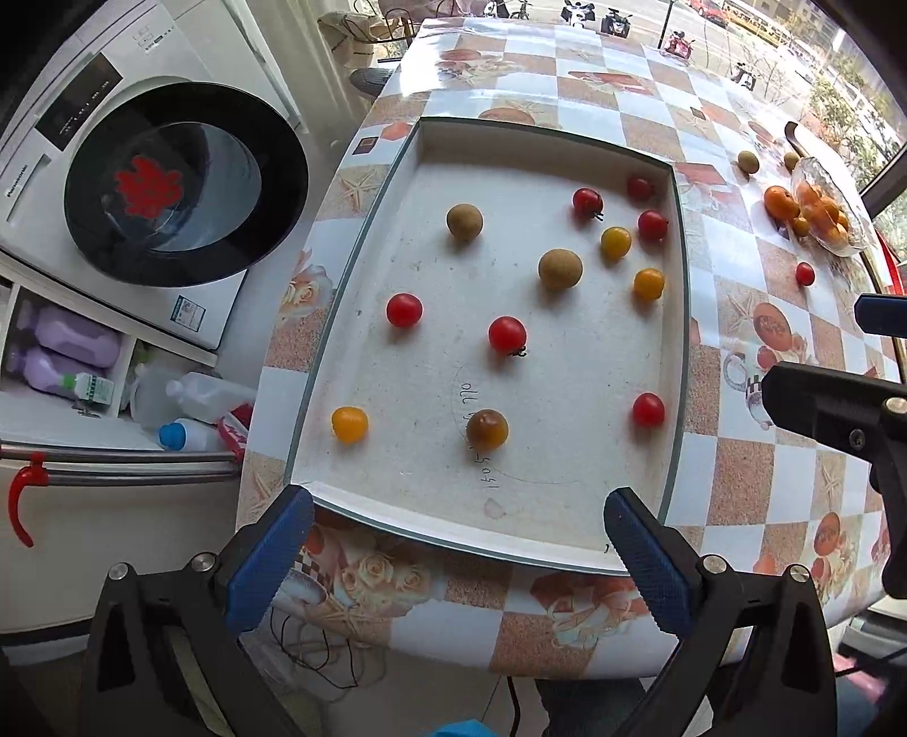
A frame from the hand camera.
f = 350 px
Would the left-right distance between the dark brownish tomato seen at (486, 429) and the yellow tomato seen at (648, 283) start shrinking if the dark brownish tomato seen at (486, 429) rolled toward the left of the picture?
no

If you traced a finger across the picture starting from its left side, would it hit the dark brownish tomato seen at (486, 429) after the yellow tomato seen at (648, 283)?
no

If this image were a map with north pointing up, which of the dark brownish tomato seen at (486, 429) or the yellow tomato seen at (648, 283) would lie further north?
the yellow tomato

